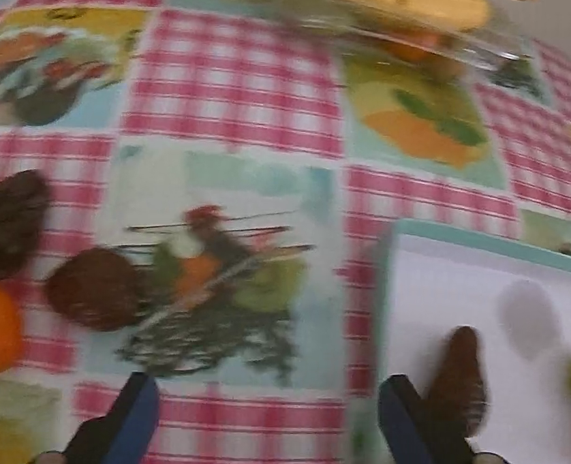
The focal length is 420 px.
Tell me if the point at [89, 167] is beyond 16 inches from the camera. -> no
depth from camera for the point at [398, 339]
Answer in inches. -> approx. 7.8 inches
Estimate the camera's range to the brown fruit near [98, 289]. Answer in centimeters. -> approx. 15.3 centimeters
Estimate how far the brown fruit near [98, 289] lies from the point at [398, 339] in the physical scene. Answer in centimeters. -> approx. 14.1 centimeters
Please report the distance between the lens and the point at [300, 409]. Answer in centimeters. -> approx. 17.6 centimeters
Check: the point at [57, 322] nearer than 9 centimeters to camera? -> no
